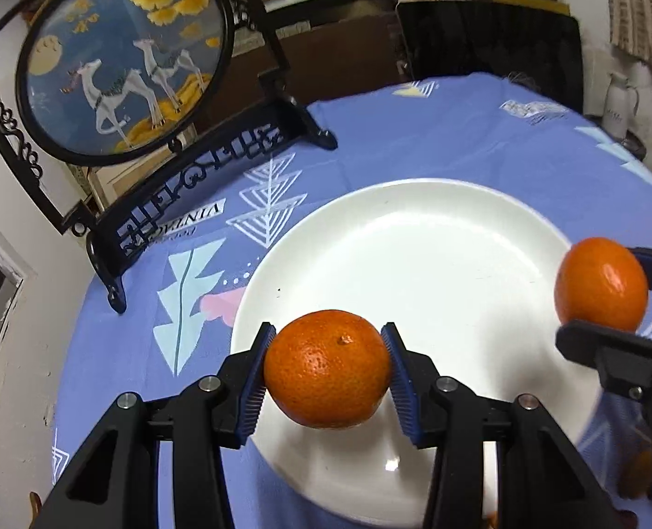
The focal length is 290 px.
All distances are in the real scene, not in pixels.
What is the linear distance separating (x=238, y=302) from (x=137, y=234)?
0.746 ft

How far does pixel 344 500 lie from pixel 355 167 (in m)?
0.337

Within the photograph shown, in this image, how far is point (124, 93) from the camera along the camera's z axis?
0.783 ft

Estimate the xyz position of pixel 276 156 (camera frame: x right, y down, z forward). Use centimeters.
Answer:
(-7.9, -17.1, 42.6)

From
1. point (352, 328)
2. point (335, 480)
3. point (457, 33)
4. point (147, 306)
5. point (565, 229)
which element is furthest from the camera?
point (457, 33)

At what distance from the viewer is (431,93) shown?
1.443 ft

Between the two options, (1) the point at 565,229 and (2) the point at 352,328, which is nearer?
(2) the point at 352,328

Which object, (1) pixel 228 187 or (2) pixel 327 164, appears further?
(1) pixel 228 187

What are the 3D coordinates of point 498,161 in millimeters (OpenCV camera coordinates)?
(203, -120, 275)

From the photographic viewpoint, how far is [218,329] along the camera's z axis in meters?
0.240

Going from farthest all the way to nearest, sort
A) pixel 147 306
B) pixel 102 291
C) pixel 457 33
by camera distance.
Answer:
pixel 457 33 > pixel 102 291 > pixel 147 306

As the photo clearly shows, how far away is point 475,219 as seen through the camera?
0.717 ft

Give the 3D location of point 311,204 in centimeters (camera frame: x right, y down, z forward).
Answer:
(-1.7, -6.8, 31.7)

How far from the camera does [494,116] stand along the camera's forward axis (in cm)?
33.2

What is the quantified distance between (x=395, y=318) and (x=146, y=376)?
0.242m

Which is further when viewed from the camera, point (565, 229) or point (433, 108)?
point (433, 108)

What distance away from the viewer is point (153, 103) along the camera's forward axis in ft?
0.889

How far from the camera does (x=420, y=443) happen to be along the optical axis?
0.064 meters

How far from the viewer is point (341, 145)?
39.0cm

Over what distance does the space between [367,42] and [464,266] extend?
3.380 feet

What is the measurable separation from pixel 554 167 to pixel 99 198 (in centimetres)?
157.3

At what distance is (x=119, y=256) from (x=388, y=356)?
0.409m

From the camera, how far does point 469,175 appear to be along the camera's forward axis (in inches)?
10.84
